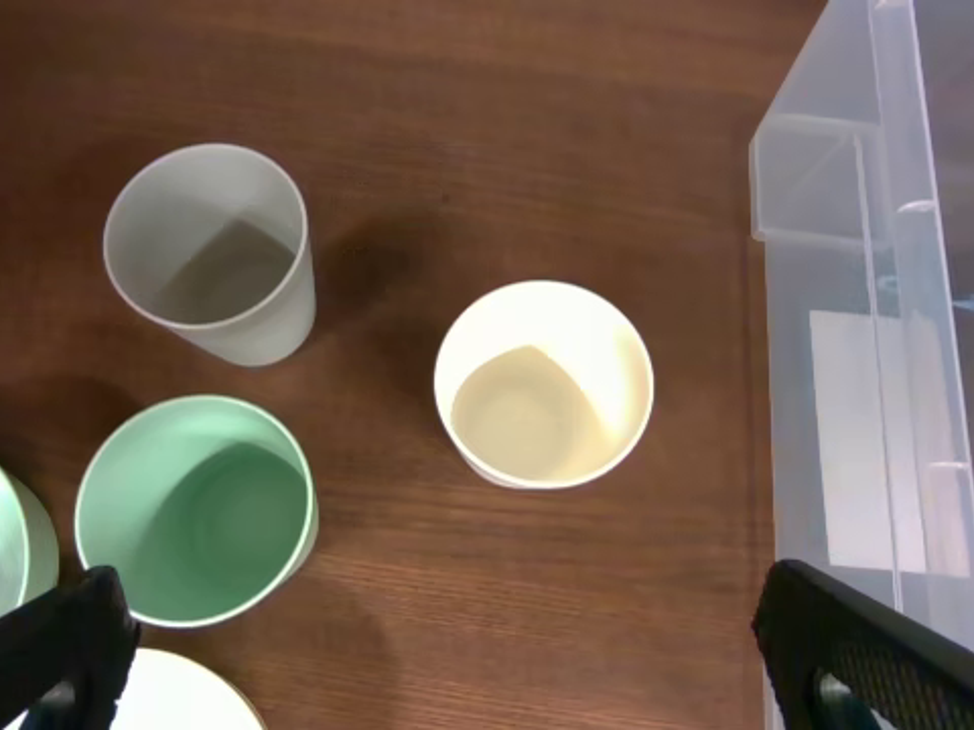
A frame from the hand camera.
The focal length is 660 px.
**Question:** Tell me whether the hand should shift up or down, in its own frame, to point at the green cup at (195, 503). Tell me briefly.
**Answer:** The gripper should go down.

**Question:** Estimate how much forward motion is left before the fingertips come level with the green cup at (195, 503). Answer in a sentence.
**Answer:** The along-axis distance from the fingertips to the green cup at (195, 503) works out to 0.162 m.

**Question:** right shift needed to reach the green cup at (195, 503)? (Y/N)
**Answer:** N

